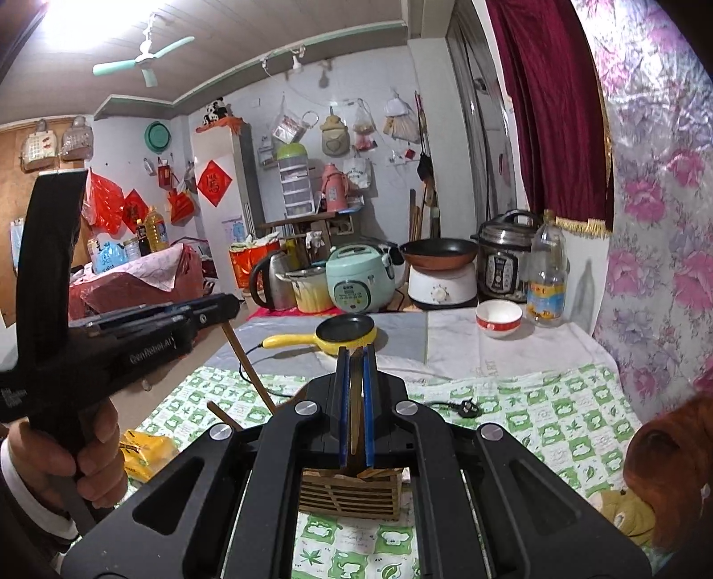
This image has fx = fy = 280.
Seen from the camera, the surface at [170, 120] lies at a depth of 2.133 meters.
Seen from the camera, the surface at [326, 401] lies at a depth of 0.086 meters.
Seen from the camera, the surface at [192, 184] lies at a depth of 2.383 meters.
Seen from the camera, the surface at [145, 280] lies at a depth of 1.264 meters.
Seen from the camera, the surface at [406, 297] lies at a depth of 0.912 meters.
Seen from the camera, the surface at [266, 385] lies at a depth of 0.545 meters.
